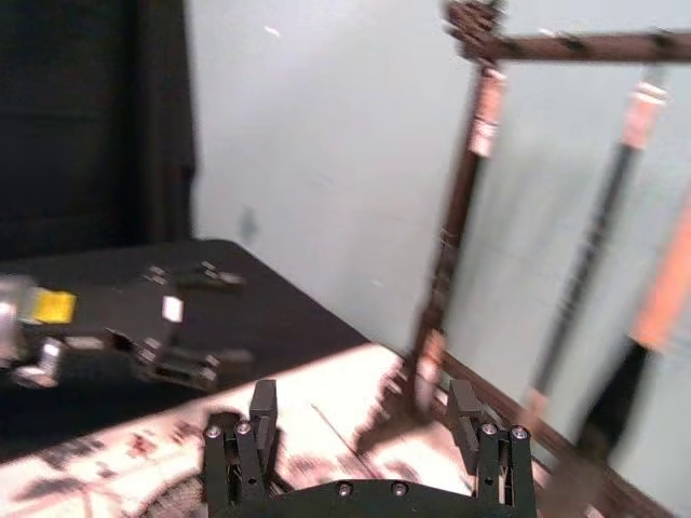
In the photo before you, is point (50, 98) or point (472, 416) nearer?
point (472, 416)

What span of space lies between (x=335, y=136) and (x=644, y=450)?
478 mm

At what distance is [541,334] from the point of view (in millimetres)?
392

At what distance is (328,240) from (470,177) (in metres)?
0.348

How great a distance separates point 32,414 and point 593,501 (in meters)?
0.445

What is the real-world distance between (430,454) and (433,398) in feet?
0.231

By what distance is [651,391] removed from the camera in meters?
0.332

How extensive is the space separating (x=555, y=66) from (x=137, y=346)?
1.310ft

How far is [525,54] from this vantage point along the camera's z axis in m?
0.259

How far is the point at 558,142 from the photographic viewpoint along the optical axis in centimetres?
36.3

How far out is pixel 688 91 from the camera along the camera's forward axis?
0.294 meters

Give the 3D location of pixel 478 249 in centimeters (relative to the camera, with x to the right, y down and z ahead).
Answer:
(13.9, -1.0, 43.6)

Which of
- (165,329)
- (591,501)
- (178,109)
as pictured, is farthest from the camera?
(178,109)

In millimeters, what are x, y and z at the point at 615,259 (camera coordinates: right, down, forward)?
(220, 0, 340)

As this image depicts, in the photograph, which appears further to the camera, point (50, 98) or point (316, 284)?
point (50, 98)

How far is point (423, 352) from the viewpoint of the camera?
0.349 metres

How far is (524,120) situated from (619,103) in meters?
0.076

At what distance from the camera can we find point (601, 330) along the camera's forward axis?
354 mm

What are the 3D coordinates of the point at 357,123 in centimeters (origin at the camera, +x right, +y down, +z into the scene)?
(2.0, -17.5, 54.9)

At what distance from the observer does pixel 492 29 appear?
27.4 centimetres

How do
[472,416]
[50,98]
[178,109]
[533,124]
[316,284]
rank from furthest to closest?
[178,109], [50,98], [316,284], [533,124], [472,416]

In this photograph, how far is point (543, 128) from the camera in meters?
0.371

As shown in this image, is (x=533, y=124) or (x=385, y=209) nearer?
(x=533, y=124)
